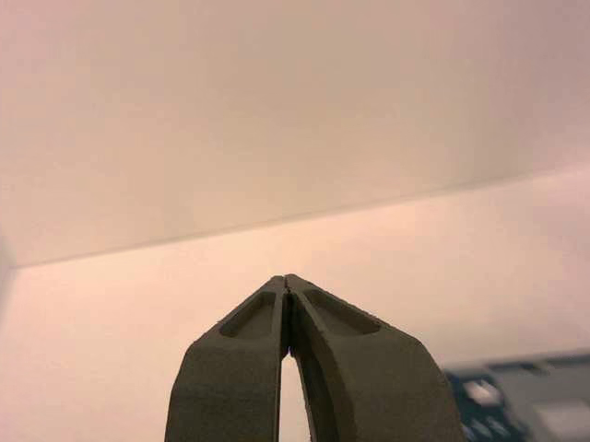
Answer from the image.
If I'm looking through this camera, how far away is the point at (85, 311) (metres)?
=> 0.553 m
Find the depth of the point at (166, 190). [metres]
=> 0.569 m
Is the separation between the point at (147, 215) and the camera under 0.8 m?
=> yes
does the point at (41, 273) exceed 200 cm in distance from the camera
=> no
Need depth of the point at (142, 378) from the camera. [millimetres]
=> 480 mm
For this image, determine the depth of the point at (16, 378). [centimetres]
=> 47.3 cm
